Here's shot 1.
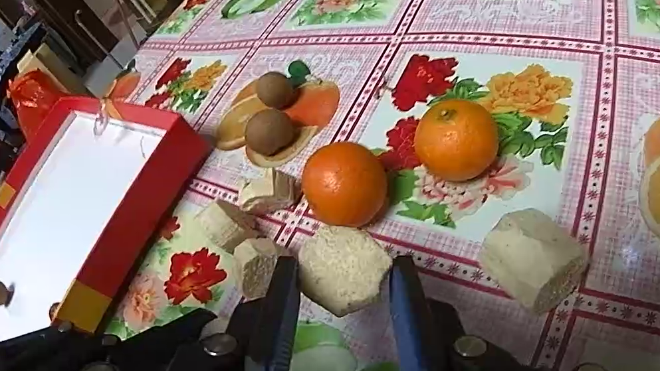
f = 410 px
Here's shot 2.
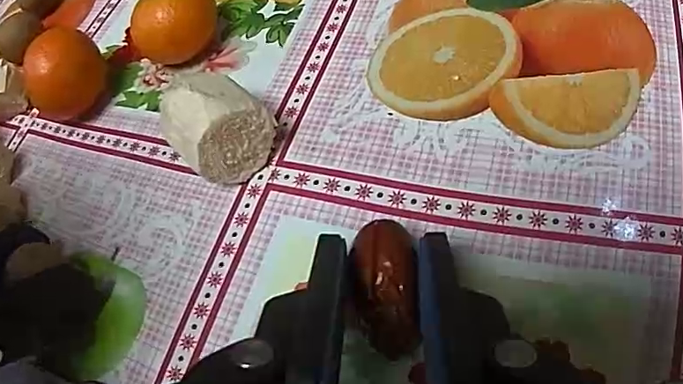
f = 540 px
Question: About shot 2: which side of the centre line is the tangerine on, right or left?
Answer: left

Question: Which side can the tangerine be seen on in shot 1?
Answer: right

